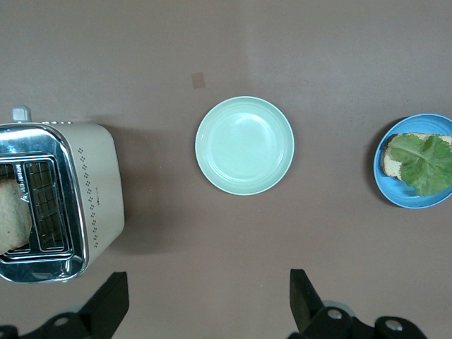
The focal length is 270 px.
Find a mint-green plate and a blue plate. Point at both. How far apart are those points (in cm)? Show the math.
Mint-green plate: at (244, 144), depth ≈ 56.7 cm
Blue plate: at (410, 201), depth ≈ 58.5 cm
Gap in the image plane ≈ 38.1 cm
Depth gap = 58.5 − 56.7 = 1.8 cm
Total distance = √(gap in the image plane² + depth gap²) = √(38.1² + 1.8²) = 38.1 cm
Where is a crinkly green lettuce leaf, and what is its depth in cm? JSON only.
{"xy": [426, 162], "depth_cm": 54.1}
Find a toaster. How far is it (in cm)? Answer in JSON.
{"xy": [92, 191], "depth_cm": 44.6}
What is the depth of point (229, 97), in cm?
55.7
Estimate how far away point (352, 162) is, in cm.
58.4
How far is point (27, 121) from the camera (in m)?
0.437
